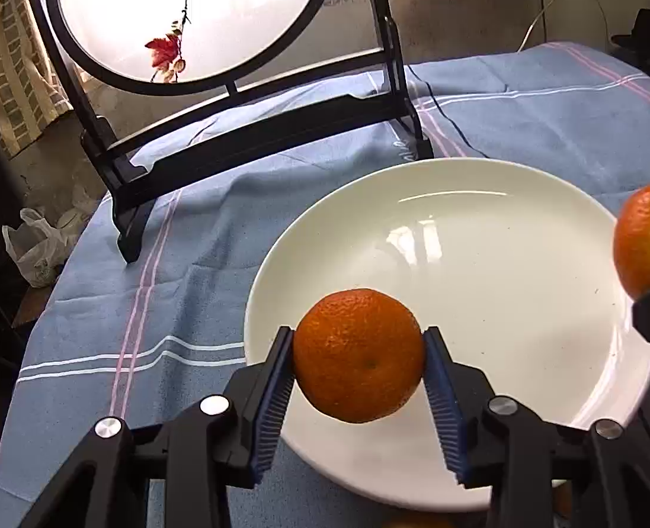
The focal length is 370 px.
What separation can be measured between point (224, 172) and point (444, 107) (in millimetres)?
293

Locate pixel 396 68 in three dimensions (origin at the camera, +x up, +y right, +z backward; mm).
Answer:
(202, 71, -333)

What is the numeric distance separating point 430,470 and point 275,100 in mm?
549

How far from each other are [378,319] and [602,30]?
1387mm

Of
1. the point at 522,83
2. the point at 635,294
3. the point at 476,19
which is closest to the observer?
the point at 635,294

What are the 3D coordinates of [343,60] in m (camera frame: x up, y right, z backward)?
(0.206, 0.016, -0.327)

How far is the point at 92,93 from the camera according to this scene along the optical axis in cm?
92.0

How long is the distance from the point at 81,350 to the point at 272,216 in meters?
0.23

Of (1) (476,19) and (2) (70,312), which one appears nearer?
(2) (70,312)

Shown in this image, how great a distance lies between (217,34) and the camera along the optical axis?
29.5 cm

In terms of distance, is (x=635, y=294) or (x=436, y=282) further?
(x=436, y=282)

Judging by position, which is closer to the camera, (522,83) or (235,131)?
(235,131)

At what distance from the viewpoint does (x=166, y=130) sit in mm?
351

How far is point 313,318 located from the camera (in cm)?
11.3

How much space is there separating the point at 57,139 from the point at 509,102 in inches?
53.41

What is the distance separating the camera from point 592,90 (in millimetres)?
372

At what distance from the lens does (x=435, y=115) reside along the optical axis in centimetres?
41.3

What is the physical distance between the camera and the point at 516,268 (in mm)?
224

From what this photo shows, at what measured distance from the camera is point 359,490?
0.14 metres

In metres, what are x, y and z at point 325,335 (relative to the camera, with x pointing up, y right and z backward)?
(-0.021, 0.000, -0.106)

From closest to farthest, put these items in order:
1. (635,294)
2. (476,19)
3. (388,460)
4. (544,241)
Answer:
(635,294) < (388,460) < (544,241) < (476,19)

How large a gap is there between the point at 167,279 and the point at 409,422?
0.25 meters

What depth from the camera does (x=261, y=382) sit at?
0.09 meters
